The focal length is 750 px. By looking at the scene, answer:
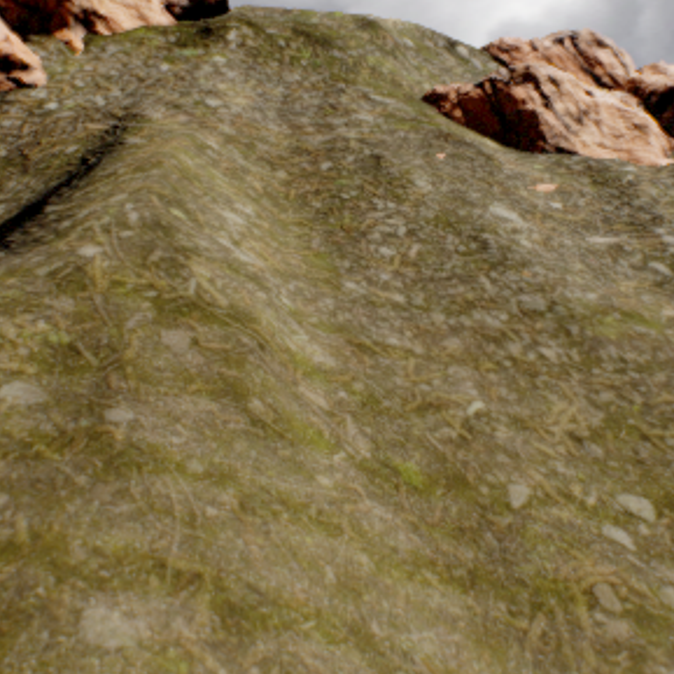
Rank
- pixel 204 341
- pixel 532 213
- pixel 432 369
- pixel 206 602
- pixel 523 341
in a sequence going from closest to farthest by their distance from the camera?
pixel 206 602 → pixel 204 341 → pixel 432 369 → pixel 523 341 → pixel 532 213

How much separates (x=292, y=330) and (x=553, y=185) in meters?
23.4

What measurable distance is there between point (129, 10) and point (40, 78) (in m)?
13.3

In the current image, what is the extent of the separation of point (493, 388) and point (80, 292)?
13.9 m

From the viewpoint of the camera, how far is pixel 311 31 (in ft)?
209

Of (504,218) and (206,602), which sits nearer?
(206,602)

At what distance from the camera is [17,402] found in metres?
20.0

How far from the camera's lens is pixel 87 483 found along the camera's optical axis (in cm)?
1764

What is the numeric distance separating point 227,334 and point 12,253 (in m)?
8.70

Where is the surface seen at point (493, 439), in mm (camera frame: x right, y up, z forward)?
(4955, -3052, 23811)

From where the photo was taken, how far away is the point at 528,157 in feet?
154

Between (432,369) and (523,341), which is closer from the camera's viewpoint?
(432,369)

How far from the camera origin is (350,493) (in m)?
20.4

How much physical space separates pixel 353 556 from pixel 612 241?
24.9 m

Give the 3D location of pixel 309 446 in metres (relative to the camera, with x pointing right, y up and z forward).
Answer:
(-0.70, -2.86, 21.37)

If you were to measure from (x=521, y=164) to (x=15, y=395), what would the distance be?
114 feet

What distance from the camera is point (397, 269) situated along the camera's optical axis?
32541 mm

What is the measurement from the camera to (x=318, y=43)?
200ft

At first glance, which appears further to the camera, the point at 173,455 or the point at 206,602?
the point at 173,455

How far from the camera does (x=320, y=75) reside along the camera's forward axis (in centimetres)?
5640

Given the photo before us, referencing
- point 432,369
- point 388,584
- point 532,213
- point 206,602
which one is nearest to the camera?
point 206,602

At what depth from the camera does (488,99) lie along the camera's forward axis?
50.8 metres

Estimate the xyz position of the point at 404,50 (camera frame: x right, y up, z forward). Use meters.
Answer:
(6.29, 26.65, 65.54)
